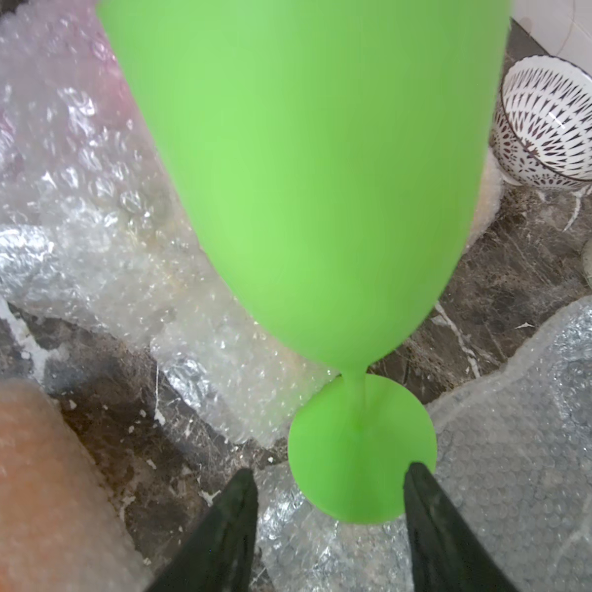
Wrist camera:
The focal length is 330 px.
Input: Does reaching the bubble wrap sheet near (573, 475) mean moving the hand left or right?
A. left
B. right
Output: B
Input: How far must the jaws travel forward to reach the level of the bubble wrap sheet near (573, 475)?
A. 20 cm
B. 39 cm
C. 75 cm
D. 11 cm
Output: D
